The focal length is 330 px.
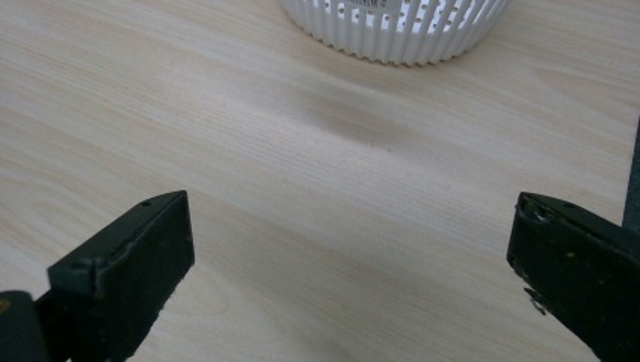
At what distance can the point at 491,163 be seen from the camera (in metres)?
0.180

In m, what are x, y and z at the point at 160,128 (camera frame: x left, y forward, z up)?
(0.095, 0.196, 0.031)

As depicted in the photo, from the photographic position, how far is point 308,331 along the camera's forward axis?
157mm

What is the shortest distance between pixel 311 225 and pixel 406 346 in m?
0.073

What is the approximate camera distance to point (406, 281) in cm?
16.3

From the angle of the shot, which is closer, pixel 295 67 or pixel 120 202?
pixel 120 202

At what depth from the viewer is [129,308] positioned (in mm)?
64

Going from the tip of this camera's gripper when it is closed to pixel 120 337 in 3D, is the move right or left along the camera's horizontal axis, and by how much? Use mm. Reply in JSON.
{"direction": "left", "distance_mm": 47}

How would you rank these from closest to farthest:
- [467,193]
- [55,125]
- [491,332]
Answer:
[491,332] < [467,193] < [55,125]

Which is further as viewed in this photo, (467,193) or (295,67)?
(295,67)

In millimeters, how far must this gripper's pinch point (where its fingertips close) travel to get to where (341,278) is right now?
67

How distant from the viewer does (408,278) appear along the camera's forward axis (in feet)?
0.535

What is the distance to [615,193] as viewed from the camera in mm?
172

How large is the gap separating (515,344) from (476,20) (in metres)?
0.162

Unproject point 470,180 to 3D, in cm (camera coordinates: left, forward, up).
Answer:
(-8.2, 17.8, 0.0)

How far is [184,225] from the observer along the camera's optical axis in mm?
87

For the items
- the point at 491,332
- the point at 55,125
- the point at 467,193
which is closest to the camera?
the point at 491,332

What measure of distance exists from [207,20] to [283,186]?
13.1 cm

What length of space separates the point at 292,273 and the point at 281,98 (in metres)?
0.103

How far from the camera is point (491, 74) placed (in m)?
0.198

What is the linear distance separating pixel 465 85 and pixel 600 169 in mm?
85

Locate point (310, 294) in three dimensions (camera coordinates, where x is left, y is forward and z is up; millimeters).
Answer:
(5, 163, -57)

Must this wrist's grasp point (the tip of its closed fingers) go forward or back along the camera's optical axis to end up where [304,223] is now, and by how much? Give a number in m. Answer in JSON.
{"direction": "forward", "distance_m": 0.062}

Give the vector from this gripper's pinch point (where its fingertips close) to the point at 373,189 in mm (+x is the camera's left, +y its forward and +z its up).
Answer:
(-21, 66, 2)

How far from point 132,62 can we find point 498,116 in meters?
0.231

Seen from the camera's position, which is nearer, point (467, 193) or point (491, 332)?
point (491, 332)

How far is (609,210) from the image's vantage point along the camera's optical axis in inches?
6.68
